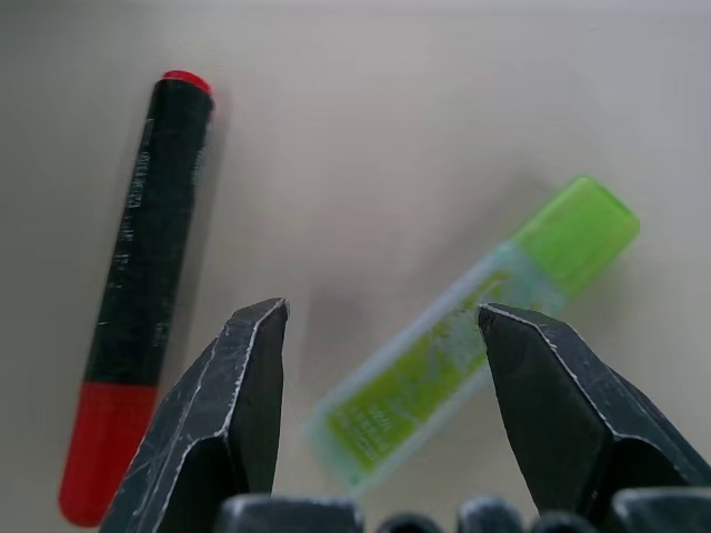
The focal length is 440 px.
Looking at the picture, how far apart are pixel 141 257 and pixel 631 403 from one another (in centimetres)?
11.1

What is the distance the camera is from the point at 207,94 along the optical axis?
13.2 centimetres

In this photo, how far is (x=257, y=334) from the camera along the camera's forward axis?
0.252 ft

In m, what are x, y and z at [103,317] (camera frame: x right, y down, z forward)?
(-0.062, 0.013, 0.110)

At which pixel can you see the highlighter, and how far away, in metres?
(472, 329), 0.116 metres

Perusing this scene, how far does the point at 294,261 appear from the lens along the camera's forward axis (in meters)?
0.129

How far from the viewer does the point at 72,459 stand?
102mm

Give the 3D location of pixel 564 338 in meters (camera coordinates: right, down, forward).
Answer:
(0.037, 0.012, 0.075)

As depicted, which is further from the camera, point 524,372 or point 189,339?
point 189,339

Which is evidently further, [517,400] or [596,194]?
[596,194]

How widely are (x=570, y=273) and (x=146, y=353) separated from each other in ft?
0.378

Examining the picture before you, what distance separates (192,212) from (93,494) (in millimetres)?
75

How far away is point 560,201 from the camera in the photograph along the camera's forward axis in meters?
0.125

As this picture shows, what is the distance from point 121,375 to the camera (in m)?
0.108

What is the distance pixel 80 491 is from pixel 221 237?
72mm

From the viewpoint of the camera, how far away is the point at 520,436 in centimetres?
7.9

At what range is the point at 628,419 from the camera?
61 mm
